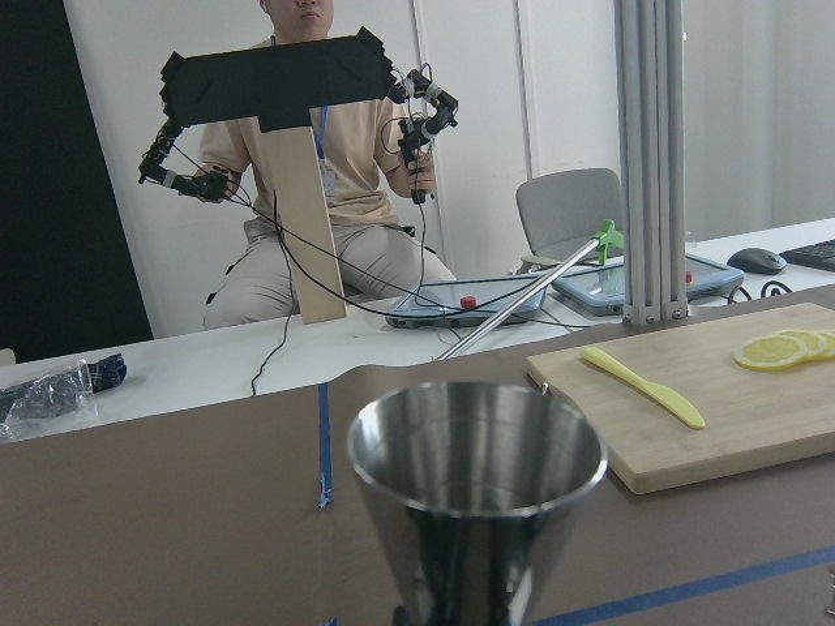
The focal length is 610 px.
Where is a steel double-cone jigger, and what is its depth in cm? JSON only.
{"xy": [467, 515], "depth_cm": 17.1}
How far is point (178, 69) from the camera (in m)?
1.12
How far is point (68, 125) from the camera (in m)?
2.18
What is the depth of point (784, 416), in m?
0.45
